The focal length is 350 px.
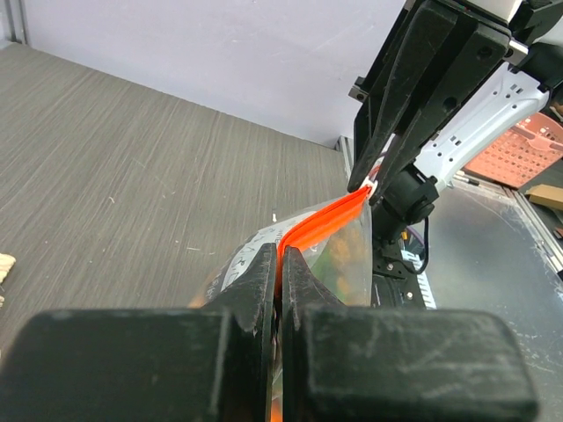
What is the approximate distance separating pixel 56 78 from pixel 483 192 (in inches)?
40.07

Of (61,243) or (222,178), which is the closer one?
(61,243)

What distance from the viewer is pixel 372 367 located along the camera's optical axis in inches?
1.23

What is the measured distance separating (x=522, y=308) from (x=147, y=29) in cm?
90.9

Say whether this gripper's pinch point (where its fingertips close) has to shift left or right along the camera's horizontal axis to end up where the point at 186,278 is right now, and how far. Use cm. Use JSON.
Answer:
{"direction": "left", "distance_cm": 12.0}

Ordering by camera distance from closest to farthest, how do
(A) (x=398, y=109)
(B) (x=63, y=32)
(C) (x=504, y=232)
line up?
(A) (x=398, y=109) → (B) (x=63, y=32) → (C) (x=504, y=232)

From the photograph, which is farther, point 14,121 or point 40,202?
point 14,121

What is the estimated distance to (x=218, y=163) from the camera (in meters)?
0.623

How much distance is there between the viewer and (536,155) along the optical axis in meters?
0.908

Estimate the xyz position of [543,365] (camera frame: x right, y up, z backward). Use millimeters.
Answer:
(425, -249, -555)

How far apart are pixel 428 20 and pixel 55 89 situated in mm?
651

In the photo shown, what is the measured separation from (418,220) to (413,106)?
35.1cm

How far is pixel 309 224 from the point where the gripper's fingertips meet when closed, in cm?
2.4

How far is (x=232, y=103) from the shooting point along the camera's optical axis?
0.796 m

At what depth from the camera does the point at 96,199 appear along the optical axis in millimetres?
478

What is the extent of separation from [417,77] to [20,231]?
45.6 cm

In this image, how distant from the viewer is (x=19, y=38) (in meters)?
0.695

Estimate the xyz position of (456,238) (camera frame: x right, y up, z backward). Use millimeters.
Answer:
(368, -56, -721)

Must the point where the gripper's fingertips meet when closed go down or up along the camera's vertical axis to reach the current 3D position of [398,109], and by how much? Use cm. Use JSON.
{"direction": "up", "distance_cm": 8.4}

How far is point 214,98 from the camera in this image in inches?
31.07

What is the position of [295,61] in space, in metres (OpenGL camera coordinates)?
(0.028, 0.322, -0.731)

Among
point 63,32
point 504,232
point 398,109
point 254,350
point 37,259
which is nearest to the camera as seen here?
point 254,350

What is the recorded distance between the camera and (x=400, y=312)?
0.035m

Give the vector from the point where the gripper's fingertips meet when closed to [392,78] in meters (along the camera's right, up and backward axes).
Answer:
(0.073, 0.102, -0.069)

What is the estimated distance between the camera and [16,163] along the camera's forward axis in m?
0.474

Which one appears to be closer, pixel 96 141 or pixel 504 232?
pixel 96 141

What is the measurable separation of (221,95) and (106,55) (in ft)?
0.819
